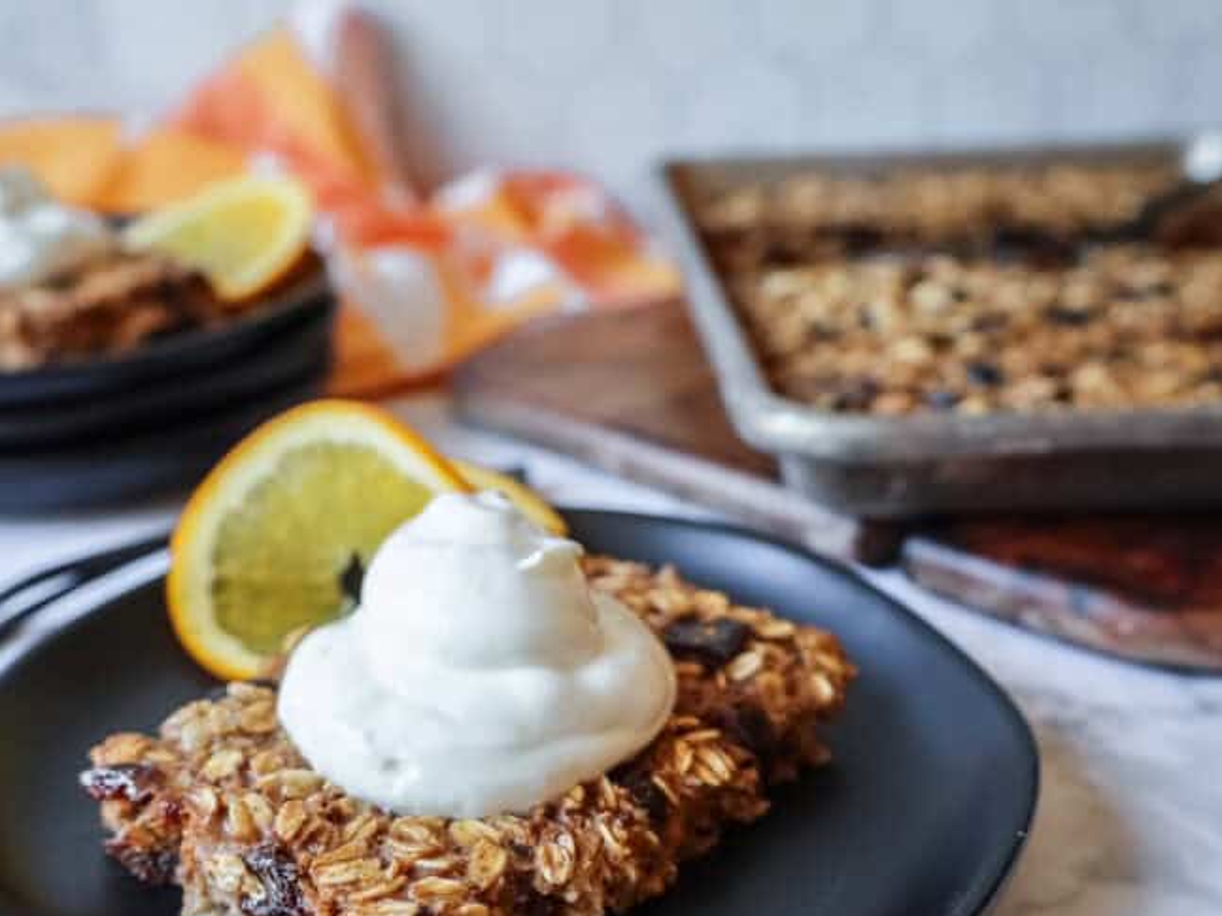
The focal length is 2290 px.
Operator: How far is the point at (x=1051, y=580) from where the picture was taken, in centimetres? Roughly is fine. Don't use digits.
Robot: fifty-two centimetres
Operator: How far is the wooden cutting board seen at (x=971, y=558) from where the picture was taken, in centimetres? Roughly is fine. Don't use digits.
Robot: fifty-three centimetres
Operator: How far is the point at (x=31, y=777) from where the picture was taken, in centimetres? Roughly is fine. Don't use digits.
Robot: forty-four centimetres
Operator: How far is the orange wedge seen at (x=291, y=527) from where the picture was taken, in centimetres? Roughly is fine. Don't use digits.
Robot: forty-eight centimetres
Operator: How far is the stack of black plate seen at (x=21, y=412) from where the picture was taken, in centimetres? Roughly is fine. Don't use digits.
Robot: fifty-nine centimetres
